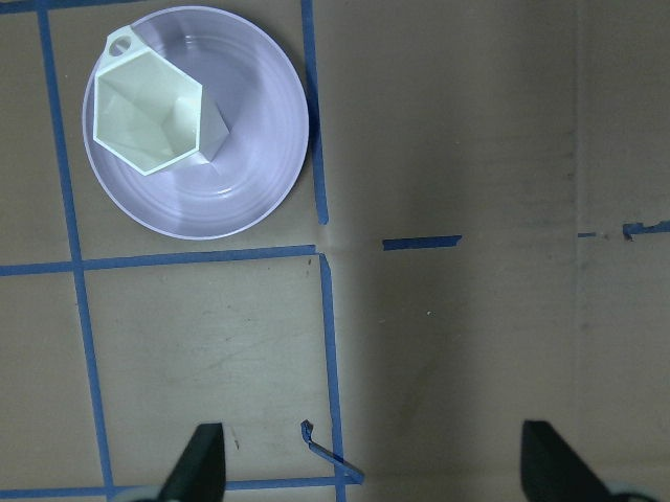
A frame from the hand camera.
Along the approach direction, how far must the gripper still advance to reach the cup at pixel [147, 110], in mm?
~270 millimetres
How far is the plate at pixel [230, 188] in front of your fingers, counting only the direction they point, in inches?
~12 inches
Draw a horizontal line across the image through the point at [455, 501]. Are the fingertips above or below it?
above
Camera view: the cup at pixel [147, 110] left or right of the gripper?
left
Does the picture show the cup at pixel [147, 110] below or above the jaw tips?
above
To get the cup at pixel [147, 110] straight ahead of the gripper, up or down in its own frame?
up
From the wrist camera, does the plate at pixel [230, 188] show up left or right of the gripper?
left
